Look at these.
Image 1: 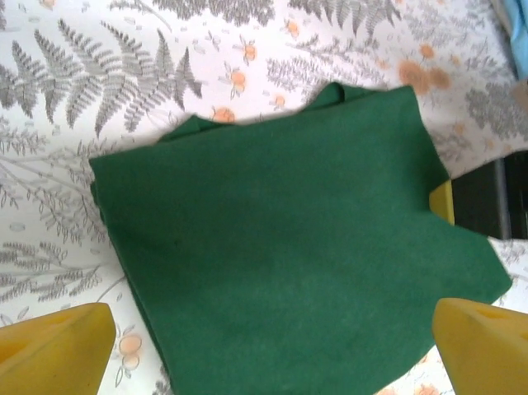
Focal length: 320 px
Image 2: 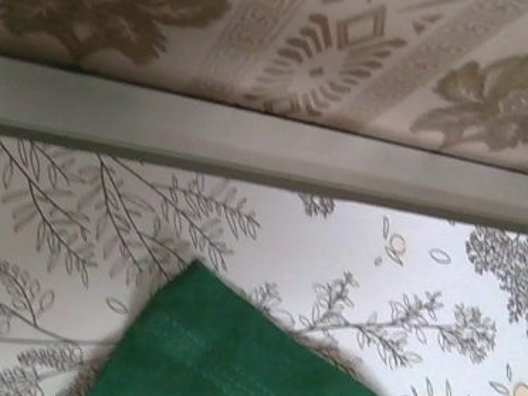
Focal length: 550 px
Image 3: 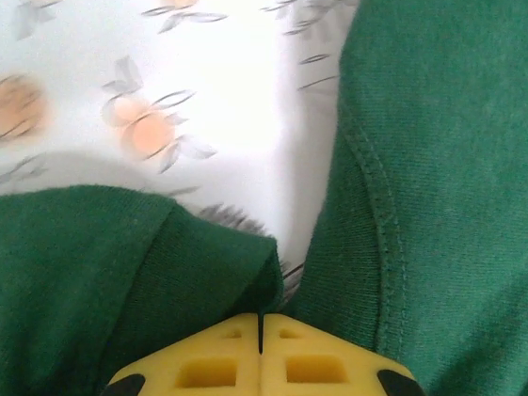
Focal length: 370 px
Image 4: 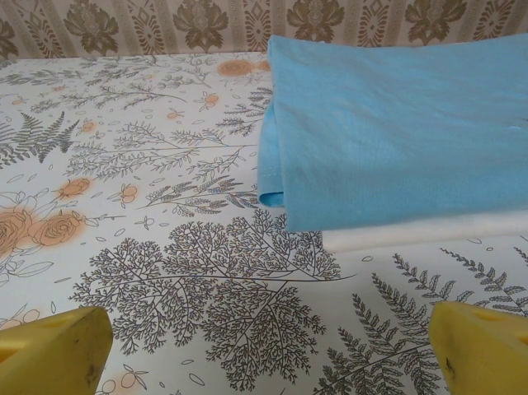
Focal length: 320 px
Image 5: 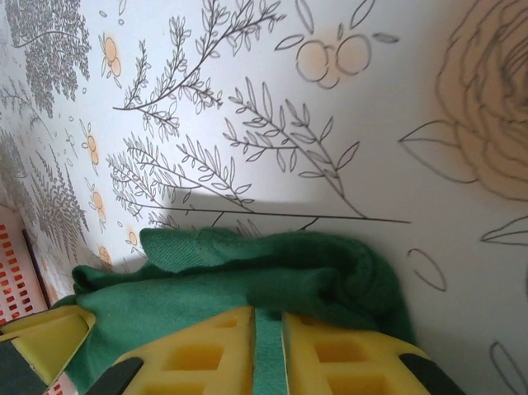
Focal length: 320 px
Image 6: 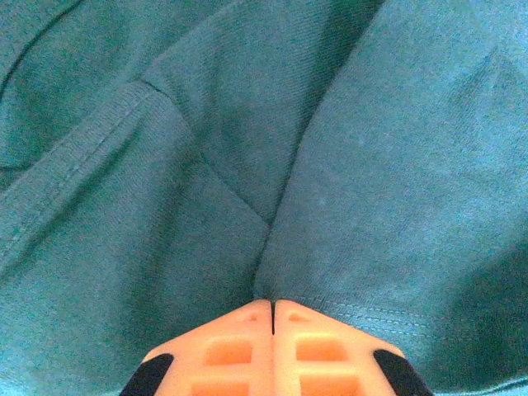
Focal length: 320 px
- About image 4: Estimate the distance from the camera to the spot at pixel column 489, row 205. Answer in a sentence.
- Looking through the camera, the spot at pixel column 489, row 205 is about 16.8 centimetres away.
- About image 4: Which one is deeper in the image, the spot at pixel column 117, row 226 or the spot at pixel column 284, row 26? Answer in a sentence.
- Comparing the spot at pixel column 117, row 226 and the spot at pixel column 284, row 26, the more distant object is the spot at pixel column 284, row 26.
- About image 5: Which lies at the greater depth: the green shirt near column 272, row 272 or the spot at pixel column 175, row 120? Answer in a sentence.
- Seen from the camera, of the green shirt near column 272, row 272 and the spot at pixel column 175, row 120 the further one is the spot at pixel column 175, row 120.
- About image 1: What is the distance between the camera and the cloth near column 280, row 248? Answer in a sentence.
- The range from the camera to the cloth near column 280, row 248 is 24.1 centimetres.
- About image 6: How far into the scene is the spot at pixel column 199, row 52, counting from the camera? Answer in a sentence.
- The spot at pixel column 199, row 52 sits 8.3 centimetres from the camera.
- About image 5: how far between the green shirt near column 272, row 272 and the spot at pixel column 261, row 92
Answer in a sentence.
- The green shirt near column 272, row 272 and the spot at pixel column 261, row 92 are 5.2 centimetres apart.
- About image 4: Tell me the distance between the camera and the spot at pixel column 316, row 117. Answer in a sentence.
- The range from the camera to the spot at pixel column 316, row 117 is 21.6 centimetres.
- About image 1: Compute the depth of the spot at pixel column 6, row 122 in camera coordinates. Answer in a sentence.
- Along the camera's viewing axis, the spot at pixel column 6, row 122 is 21.3 centimetres out.
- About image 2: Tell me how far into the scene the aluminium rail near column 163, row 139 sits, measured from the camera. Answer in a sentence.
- The aluminium rail near column 163, row 139 lies at roughly 17.2 centimetres from the camera.
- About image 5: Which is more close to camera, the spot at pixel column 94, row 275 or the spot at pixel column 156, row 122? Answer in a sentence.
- Of the spot at pixel column 94, row 275 and the spot at pixel column 156, row 122, the camera is closer to the spot at pixel column 156, row 122.
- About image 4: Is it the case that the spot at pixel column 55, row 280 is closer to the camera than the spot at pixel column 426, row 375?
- No.
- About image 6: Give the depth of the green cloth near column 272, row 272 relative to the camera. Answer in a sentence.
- The distance from the camera to the green cloth near column 272, row 272 comes out to 9.3 centimetres.
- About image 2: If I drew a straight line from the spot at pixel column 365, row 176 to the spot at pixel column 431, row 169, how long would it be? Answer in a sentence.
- The Euclidean distance from the spot at pixel column 365, row 176 to the spot at pixel column 431, row 169 measures 2.9 centimetres.
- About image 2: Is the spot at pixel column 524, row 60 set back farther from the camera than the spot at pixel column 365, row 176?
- No.
